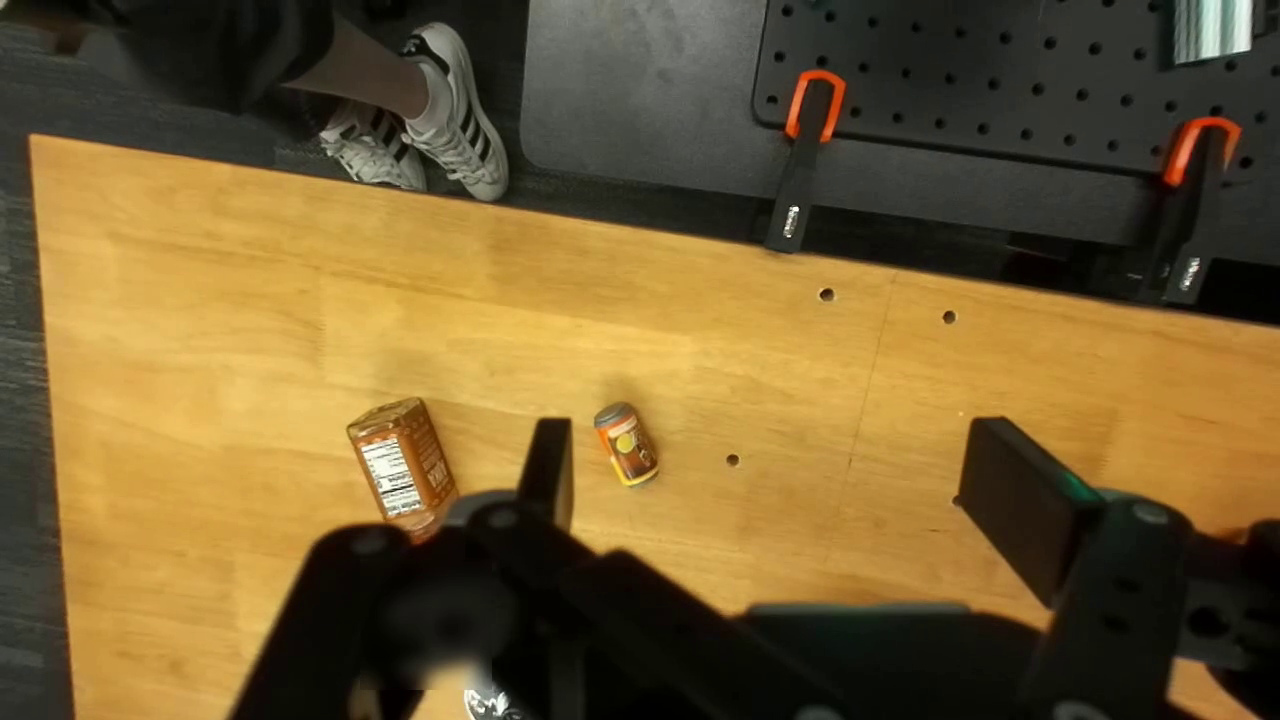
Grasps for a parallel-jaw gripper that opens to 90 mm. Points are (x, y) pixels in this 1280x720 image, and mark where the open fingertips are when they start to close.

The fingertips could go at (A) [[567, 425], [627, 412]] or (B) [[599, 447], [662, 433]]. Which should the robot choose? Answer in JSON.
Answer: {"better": "B", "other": "finger_hits_object"}

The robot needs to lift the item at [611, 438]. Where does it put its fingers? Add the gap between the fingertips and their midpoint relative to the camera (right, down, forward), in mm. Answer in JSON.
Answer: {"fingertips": [[599, 450], [660, 426]], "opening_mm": 48, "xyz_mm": [-9, 53, 517]}

